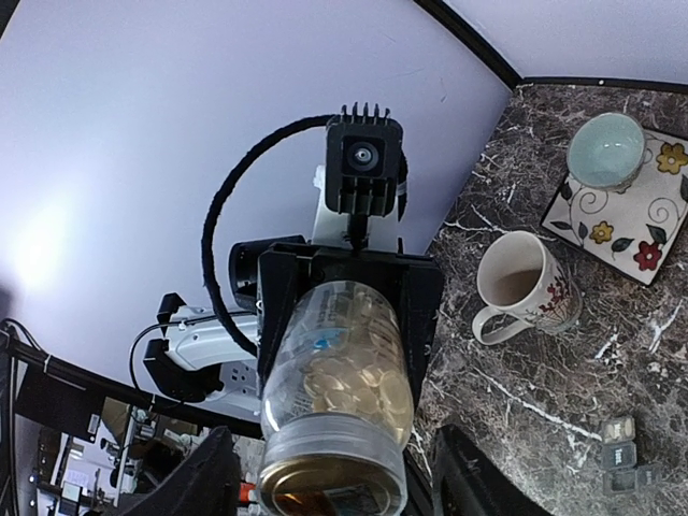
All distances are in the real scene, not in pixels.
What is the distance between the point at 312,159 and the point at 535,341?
47.9 centimetres

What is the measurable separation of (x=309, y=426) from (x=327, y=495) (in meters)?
0.019

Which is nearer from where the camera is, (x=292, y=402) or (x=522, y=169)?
(x=292, y=402)

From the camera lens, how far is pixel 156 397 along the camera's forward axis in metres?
0.707

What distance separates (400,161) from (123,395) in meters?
0.786

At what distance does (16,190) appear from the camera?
1.609 feet

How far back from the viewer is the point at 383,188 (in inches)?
6.86

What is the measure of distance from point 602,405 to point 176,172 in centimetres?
71.5

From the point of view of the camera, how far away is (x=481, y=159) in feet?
2.252

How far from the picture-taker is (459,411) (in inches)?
19.83

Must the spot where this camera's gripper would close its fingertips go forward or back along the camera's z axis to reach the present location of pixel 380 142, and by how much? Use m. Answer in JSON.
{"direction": "forward", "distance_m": 0.069}

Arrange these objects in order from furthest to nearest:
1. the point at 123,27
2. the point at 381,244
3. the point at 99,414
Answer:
the point at 99,414
the point at 123,27
the point at 381,244

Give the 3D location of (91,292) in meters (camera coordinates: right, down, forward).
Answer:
(-0.466, 0.066, 0.602)

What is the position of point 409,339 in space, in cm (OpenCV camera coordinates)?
(3.2, 3.4, 15.2)

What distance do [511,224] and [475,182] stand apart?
5.80 inches

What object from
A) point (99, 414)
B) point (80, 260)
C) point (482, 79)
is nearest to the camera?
point (80, 260)

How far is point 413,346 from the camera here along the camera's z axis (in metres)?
0.149

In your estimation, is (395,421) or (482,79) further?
(482,79)

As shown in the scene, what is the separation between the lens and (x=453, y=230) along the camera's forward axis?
0.685m

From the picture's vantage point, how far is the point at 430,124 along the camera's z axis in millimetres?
696

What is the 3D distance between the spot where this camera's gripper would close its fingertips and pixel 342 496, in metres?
0.016

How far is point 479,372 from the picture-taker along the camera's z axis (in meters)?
0.504

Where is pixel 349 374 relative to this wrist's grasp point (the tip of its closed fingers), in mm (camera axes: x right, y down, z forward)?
(4, -18, 11)

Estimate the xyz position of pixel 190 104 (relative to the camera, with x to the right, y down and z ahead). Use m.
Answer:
(-0.242, -0.260, 0.554)

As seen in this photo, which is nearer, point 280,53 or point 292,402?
point 292,402

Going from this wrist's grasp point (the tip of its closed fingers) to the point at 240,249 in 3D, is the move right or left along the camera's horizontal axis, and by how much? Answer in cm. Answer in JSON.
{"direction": "left", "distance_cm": 7.6}

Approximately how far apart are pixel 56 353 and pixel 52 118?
473 millimetres
